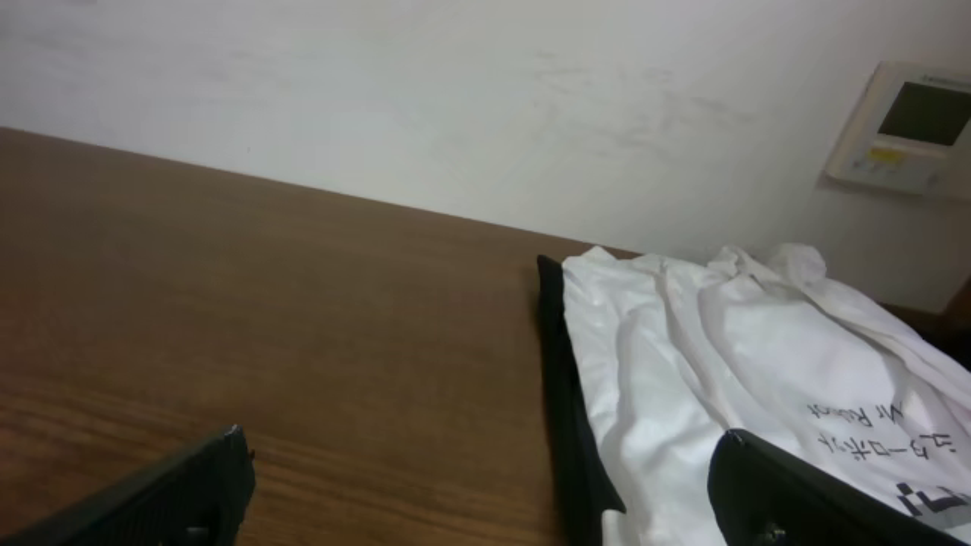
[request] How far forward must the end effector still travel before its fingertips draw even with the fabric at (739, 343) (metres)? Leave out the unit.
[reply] 0.264
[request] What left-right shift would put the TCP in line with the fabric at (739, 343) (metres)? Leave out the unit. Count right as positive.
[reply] 0.206
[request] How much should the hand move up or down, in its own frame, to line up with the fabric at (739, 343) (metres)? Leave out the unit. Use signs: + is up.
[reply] -0.145
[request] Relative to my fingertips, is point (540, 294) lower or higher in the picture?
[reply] higher
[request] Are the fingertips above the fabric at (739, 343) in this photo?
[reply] no
